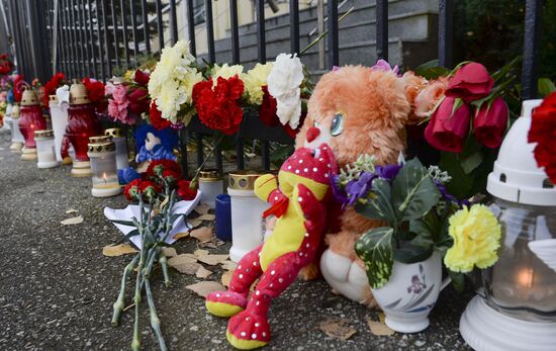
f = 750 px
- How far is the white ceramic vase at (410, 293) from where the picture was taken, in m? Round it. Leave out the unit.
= 0.83
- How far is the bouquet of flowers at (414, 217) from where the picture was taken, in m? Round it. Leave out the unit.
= 0.82
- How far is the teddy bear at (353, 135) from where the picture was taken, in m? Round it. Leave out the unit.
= 0.89
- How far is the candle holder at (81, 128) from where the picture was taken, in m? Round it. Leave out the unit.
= 1.77
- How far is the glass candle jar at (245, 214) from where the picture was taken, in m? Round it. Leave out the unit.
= 1.06
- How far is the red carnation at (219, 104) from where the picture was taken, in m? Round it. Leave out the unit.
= 1.12
